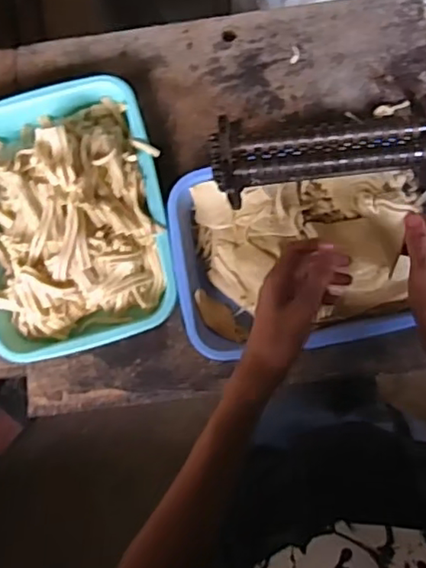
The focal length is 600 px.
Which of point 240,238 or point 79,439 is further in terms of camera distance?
point 79,439

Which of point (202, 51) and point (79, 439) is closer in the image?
point (202, 51)

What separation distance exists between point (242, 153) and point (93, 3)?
79.8 centimetres

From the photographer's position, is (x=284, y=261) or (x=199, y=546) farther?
(x=284, y=261)

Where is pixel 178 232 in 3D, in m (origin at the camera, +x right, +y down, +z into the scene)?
(-0.036, -0.061, 0.689)

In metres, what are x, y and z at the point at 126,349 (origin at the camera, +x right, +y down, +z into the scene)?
(-0.096, 0.073, 0.725)

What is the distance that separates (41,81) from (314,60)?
1.165 ft

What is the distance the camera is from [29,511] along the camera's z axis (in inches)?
66.83

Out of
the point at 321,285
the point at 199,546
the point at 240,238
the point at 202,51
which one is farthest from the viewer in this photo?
the point at 202,51

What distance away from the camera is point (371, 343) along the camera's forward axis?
0.684 meters

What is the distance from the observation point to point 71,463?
1.691 meters

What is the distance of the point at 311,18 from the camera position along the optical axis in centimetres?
72.4

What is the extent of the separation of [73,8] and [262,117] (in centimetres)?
56.8

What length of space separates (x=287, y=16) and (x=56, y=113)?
12.36 inches

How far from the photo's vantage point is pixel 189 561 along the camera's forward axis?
1.549 feet

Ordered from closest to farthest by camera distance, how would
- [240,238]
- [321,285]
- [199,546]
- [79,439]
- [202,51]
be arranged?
[199,546] → [321,285] → [240,238] → [202,51] → [79,439]

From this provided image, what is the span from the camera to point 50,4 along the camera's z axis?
1.087 meters

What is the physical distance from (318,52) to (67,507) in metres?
1.434

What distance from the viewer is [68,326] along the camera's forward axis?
72.9cm

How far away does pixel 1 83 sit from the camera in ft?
2.626

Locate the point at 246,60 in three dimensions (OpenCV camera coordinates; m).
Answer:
(0.044, -0.285, 0.740)

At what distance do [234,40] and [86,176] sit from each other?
261 mm

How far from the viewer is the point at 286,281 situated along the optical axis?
543mm
